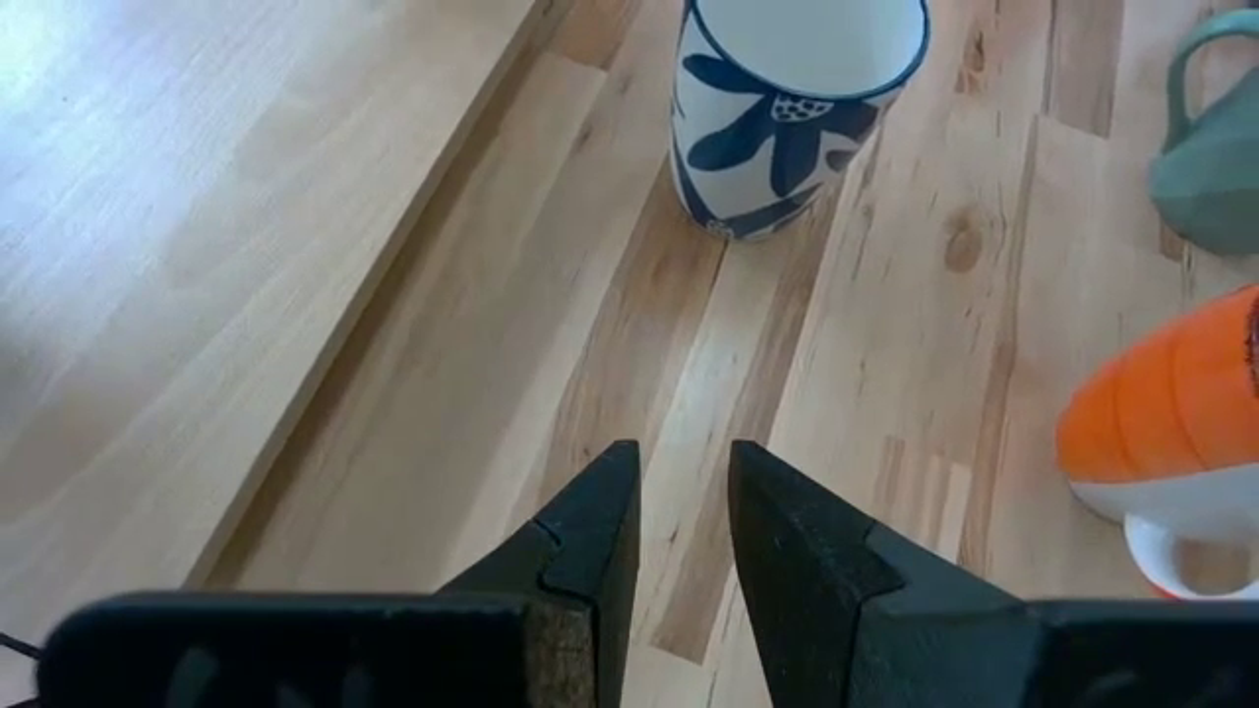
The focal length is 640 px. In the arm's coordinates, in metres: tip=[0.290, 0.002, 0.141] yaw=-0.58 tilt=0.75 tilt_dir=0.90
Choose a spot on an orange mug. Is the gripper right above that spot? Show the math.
Orange mug: pixel (1161, 419)
Going straight down, the gripper lands at: (629, 558)
Gap right in the picture ~ 0.176 m
Gap up in the picture ~ 0.039 m
Picture right, in the arm's axes = (cos(yaw), sin(yaw)) = (cos(-0.58), sin(-0.58)) = (0.836, -0.548)
Picture up, in the arm's axes = (-sin(yaw), cos(yaw)) = (0.548, 0.836)
Move = gap right * picture right + gap up * picture up = 0.176 * (0.836, -0.548) + 0.039 * (0.548, 0.836) = (0.169, -0.064) m
Target = tip + move = (0.290, 0.002) + (0.169, -0.064) = (0.459, -0.062) m
Length of the move = sqrt(0.169**2 + (-0.064)**2) = 0.181 m
Lined up (within 0.02 m)? 0.181 >= 0.02, so no
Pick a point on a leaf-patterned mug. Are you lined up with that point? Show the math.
Leaf-patterned mug: pixel (797, 67)
Going straight down, the gripper lands at: (629, 558)
Gap right in the picture ~ 0.045 m
Gap up in the picture ~ 0.141 m
Picture right, in the arm's axes = (cos(yaw), sin(yaw)) = (cos(-0.58), sin(-0.58)) = (0.836, -0.548)
Picture up, in the arm's axes = (-sin(yaw), cos(yaw)) = (0.548, 0.836)
Move = gap right * picture right + gap up * picture up = 0.045 * (0.836, -0.548) + 0.141 * (0.548, 0.836) = (0.115, 0.093) m
Target = tip + move = (0.290, 0.002) + (0.115, 0.093) = (0.405, 0.095) m
Length of the move = sqrt(0.115**2 + 0.093**2) = 0.148 m
Lined up (within 0.02 m)? 0.148 >= 0.02, so no
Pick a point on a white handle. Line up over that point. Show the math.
White handle: pixel (1151, 541)
Going straight down, the gripper lands at: (629, 558)
Gap right in the picture ~ 0.188 m
Gap up in the picture ~ 0.003 m
Picture right, in the arm's axes = (cos(yaw), sin(yaw)) = (cos(-0.58), sin(-0.58)) = (0.836, -0.548)
Picture up, in the arm's axes = (-sin(yaw), cos(yaw)) = (0.548, 0.836)
Move = gap right * picture right + gap up * picture up = 0.188 * (0.836, -0.548) + 0.003 * (0.548, 0.836) = (0.159, -0.101) m
Target = tip + move = (0.290, 0.002) + (0.159, -0.101) = (0.449, -0.099) m
Length of the move = sqrt(0.159**2 + (-0.101)**2) = 0.188 m
Lined up before the move (within 0.02 m)? 0.188 >= 0.02, so no
